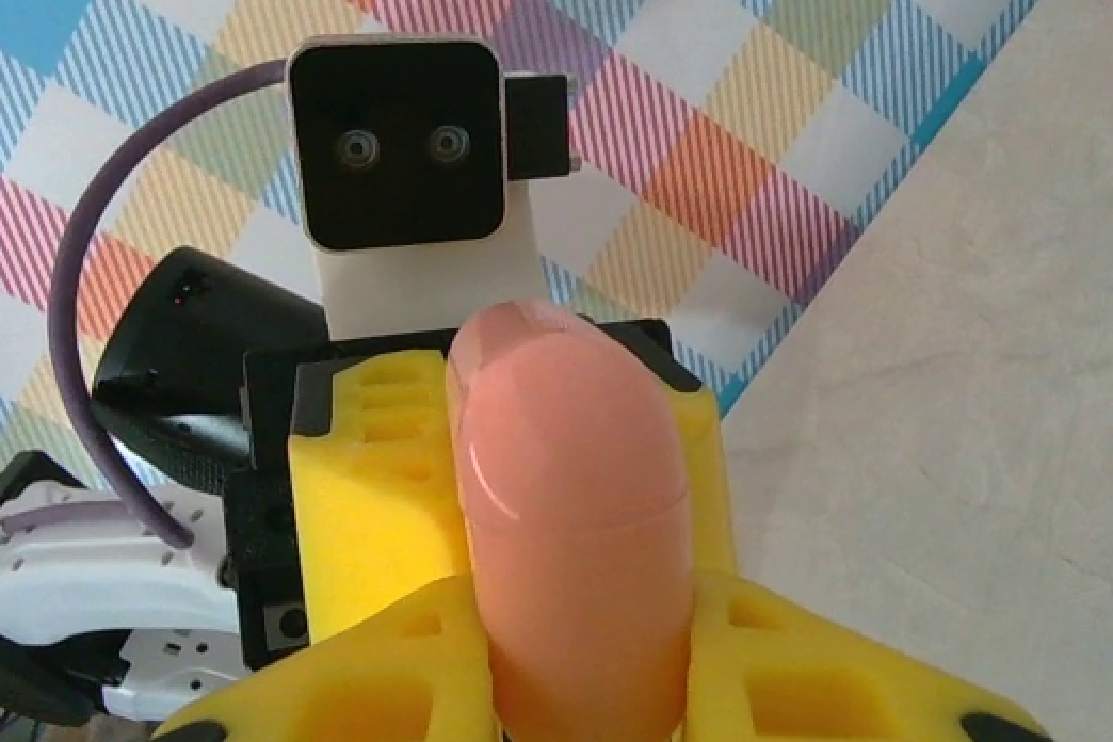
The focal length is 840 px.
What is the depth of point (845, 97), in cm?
71.7
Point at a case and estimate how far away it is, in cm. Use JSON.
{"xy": [570, 521], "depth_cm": 7.2}
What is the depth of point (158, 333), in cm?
24.3
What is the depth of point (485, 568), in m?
0.08
